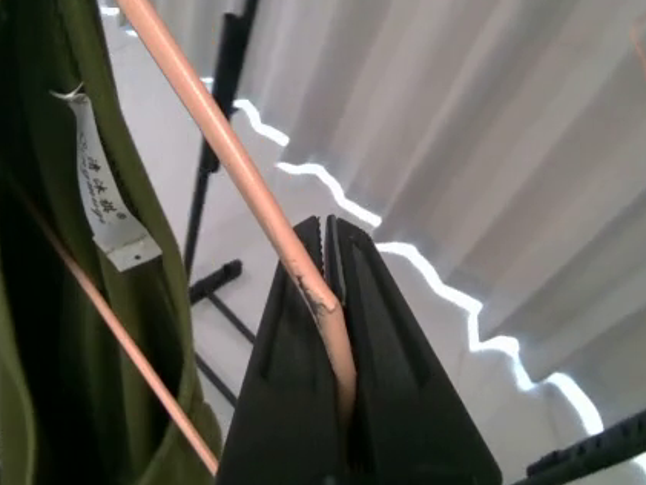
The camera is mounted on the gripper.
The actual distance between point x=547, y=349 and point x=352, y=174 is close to seventy-six centimetres.
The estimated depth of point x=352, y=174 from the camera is one hundred sixty-two centimetres.
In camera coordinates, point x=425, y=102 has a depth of one hundred thirty-four centimetres.
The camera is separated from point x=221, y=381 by one hundred thirteen centimetres.
